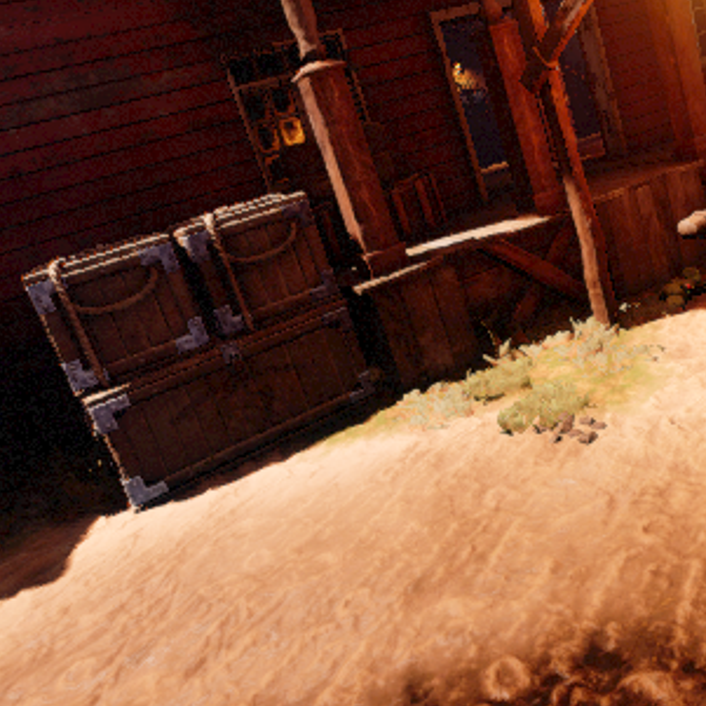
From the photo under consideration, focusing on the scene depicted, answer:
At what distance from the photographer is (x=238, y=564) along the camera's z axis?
436 cm

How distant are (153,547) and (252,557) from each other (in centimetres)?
95

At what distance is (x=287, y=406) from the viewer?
241 inches

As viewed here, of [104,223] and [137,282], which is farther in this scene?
[104,223]

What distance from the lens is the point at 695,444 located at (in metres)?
3.69

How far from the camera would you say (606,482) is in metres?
3.69

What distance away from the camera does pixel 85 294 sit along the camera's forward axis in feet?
18.5

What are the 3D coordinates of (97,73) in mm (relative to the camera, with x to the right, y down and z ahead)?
(-2451, -2758, 7912)

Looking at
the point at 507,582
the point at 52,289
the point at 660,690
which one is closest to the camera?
the point at 660,690

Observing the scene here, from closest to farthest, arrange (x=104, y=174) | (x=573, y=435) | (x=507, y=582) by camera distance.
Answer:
(x=507, y=582) → (x=573, y=435) → (x=104, y=174)

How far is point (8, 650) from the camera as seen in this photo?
14.2 ft

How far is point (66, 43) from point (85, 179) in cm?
129

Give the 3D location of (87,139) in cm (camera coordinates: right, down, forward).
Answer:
(-255, -212, 796)

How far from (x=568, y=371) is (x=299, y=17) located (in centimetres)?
333

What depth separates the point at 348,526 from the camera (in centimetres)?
429

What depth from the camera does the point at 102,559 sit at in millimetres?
5103

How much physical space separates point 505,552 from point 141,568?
7.83 feet

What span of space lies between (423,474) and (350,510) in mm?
482

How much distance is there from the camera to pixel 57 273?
5.50m

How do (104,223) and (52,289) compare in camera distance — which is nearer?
(52,289)

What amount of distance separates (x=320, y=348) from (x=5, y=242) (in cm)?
359

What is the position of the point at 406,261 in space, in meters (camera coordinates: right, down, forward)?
(0.47, -0.75, 6.15)

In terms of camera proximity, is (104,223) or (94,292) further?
(104,223)
